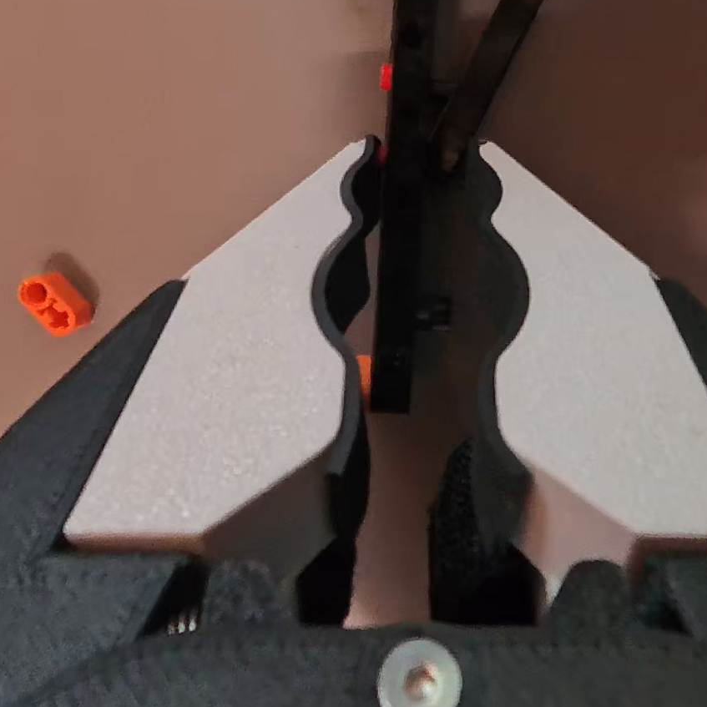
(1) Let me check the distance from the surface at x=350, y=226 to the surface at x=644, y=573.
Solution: 0.062 metres.
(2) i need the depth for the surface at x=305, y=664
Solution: 0.057 metres.
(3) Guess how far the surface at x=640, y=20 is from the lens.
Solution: 0.134 metres.
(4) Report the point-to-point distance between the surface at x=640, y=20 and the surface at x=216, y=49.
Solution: 0.097 metres.
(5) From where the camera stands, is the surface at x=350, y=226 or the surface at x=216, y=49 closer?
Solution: The surface at x=350, y=226.
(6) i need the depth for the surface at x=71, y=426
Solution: 0.080 metres.
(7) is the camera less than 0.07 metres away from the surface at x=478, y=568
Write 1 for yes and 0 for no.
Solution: 0
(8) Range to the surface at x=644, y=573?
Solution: 0.065 metres.
